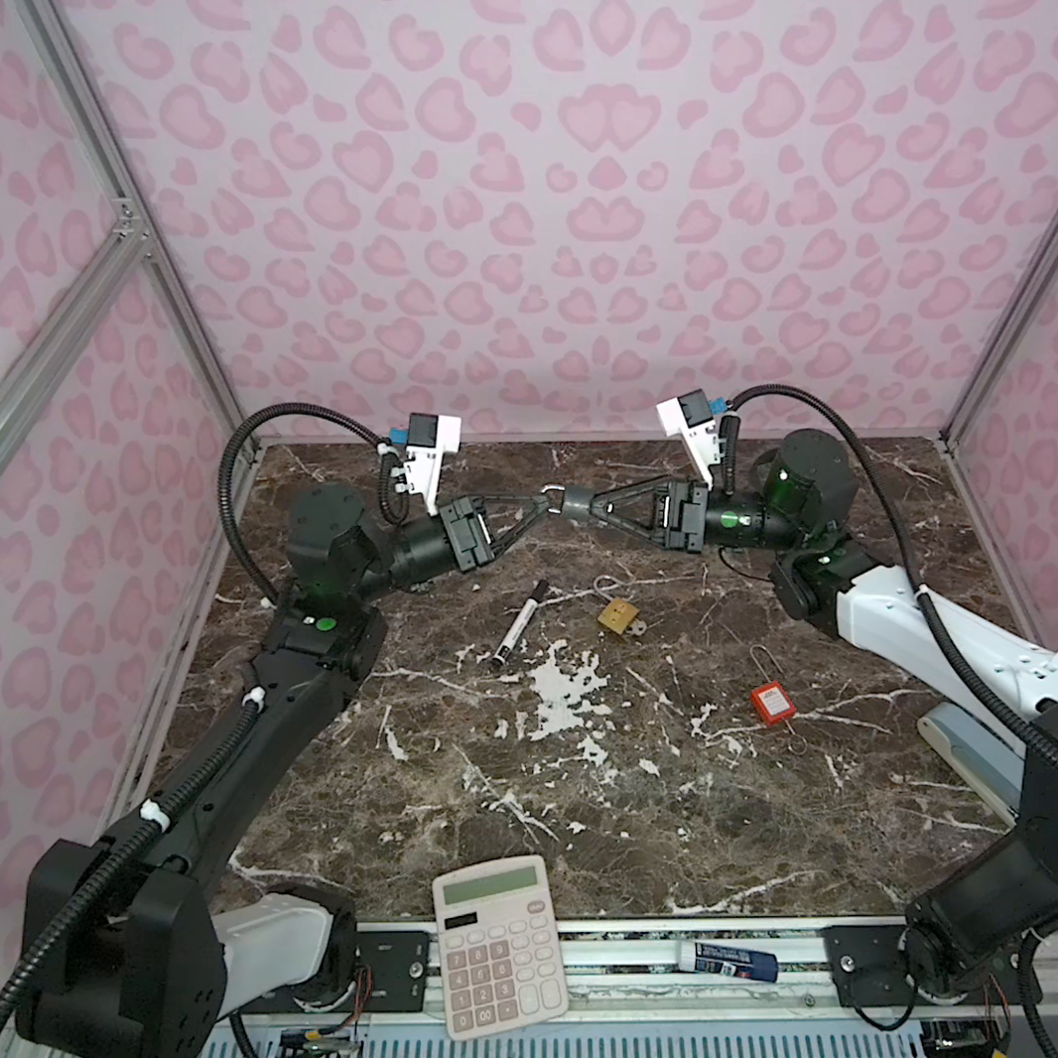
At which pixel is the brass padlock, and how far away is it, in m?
(619, 614), 1.001 m
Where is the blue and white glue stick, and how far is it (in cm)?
(715, 960), 73.4 cm
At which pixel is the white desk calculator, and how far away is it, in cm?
(500, 966), 73.3 cm
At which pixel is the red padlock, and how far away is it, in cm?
(772, 702), 91.8 cm
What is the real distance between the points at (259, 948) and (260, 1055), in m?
0.263
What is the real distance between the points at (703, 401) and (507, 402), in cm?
57.3
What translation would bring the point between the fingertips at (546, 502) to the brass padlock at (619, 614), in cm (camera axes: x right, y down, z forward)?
9.2, 15.2, 31.2
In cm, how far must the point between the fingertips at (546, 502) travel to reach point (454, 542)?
10.7
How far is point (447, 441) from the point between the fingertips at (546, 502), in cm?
10.8
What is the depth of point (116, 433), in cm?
94.2
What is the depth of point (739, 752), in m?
0.891
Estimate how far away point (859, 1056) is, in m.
0.705
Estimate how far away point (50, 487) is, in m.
0.821
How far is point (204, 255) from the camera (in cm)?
101.0
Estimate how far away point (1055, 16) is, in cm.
80.5
